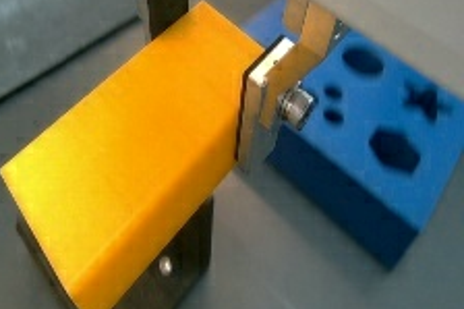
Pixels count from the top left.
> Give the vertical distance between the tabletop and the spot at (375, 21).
It's 8.6 in up.
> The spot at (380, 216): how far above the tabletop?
It's 1.4 in up.
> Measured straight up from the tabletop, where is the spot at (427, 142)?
It's 2.0 in up.
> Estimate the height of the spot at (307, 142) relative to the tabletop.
It's 1.9 in up.
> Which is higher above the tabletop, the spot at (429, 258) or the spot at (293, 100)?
It's the spot at (293, 100).
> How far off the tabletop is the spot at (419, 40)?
It's 8.6 in up.
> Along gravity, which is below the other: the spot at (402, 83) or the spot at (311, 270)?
The spot at (311, 270) is lower.
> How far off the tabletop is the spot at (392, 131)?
It's 1.9 in up.
